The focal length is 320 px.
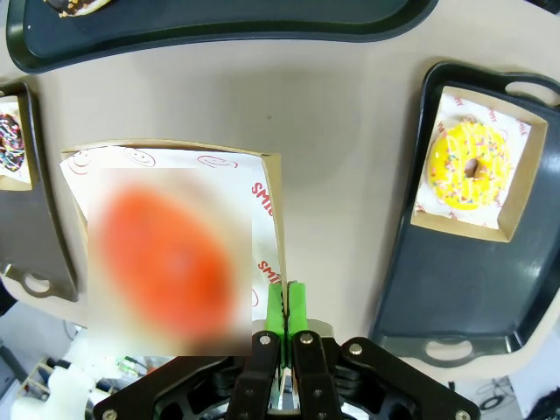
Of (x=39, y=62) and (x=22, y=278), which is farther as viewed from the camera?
(x=22, y=278)

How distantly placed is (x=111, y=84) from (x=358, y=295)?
413 millimetres

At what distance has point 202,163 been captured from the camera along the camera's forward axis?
0.408 ft

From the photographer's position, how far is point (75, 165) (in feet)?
0.420

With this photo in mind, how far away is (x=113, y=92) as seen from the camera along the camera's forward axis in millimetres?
327

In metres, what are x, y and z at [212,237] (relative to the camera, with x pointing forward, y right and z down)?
(0.128, -0.028, 0.008)

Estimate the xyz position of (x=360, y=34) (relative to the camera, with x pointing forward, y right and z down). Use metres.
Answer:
(0.262, 0.076, -0.175)

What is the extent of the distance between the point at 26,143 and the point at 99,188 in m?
0.352

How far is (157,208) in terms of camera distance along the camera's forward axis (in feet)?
0.416

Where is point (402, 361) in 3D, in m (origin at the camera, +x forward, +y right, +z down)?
(0.088, 0.038, 0.046)

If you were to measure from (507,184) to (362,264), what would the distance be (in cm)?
20.2

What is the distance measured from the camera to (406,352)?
16.42 inches

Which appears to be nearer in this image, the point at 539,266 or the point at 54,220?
the point at 539,266

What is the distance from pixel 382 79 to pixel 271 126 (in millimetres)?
125

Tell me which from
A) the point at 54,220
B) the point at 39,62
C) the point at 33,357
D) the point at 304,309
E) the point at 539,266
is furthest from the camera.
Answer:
the point at 33,357

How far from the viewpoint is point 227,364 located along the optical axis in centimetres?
9.5

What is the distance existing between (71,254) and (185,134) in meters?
0.314

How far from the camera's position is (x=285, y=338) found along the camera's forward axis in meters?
0.114

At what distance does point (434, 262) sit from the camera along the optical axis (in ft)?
1.185

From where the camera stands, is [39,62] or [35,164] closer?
[39,62]

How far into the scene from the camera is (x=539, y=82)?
222 mm

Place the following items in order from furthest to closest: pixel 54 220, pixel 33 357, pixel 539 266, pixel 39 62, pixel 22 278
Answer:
pixel 33 357, pixel 22 278, pixel 54 220, pixel 539 266, pixel 39 62

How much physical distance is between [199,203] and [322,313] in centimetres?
34.4
